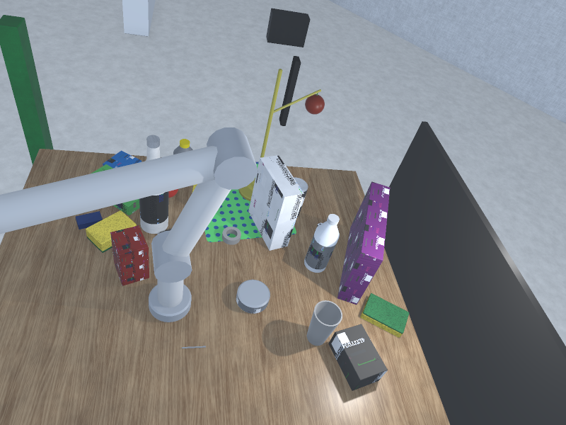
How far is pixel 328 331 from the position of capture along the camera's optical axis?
1000 millimetres

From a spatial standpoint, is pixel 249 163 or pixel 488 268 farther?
pixel 488 268

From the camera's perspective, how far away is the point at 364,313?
44.45 inches

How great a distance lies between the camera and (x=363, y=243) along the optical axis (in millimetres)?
1062

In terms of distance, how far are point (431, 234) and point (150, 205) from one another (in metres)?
0.88

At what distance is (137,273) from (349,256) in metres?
0.56

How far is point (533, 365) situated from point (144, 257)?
36.98 inches

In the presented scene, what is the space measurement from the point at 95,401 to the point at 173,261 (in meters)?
0.33

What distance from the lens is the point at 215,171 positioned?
2.394 ft

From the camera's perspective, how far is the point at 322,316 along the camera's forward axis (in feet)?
3.48

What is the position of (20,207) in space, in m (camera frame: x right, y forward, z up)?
(-0.399, 0.654, 0.007)

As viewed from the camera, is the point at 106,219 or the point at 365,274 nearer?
the point at 365,274

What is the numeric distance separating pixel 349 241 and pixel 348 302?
195 mm

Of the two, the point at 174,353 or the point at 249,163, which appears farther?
the point at 174,353

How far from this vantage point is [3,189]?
1994mm

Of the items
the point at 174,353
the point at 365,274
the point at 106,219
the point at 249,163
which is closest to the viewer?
the point at 249,163

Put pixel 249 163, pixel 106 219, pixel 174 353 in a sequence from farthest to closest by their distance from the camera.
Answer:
1. pixel 106 219
2. pixel 174 353
3. pixel 249 163

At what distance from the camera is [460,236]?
125.5cm

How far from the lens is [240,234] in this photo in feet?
4.08

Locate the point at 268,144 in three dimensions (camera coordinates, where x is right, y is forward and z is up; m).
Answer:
(-0.089, 2.646, 0.417)

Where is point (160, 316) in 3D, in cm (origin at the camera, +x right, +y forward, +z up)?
(-28.9, 101.0, -24.4)

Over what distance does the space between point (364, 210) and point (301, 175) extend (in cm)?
37.1

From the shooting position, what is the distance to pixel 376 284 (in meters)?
1.24
